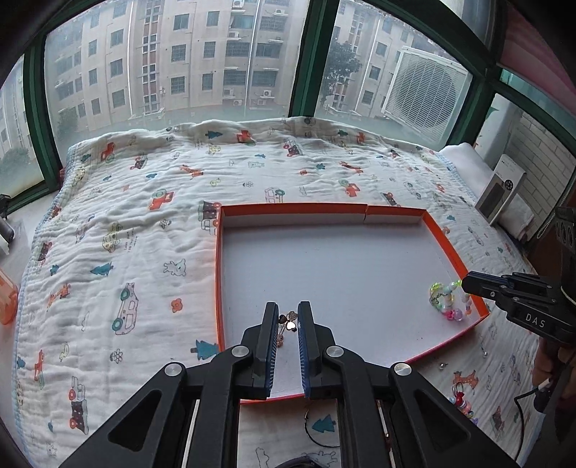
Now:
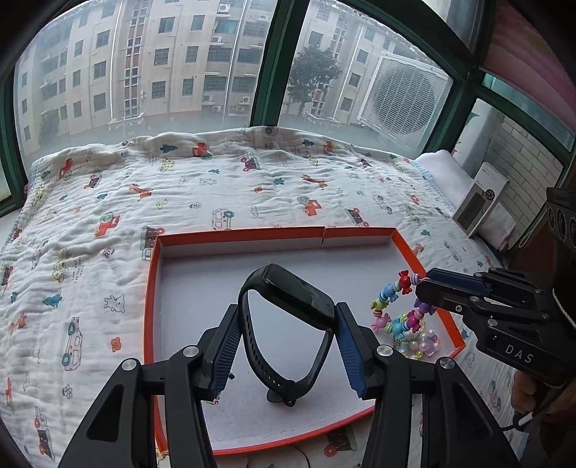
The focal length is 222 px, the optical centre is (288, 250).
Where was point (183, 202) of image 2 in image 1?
[235, 181]
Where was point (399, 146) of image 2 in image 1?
[423, 138]
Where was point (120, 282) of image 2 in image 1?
[180, 249]
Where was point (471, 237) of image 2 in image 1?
[492, 225]
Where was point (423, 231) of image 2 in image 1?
[449, 216]
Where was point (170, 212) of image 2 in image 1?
[224, 190]
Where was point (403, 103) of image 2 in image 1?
[427, 98]
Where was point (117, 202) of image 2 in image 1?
[169, 180]
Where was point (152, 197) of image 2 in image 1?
[205, 176]
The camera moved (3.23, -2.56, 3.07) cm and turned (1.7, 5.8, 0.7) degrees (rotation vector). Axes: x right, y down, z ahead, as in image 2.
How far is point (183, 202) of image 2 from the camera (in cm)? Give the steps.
Same point in image 1: (235, 181)
Lens distortion: too large to triangulate
Estimated depth: about 26.7 cm
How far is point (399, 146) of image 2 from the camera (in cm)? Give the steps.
Same point in image 1: (423, 138)
Lens distortion: too large to triangulate
Estimated depth: about 59.3 cm
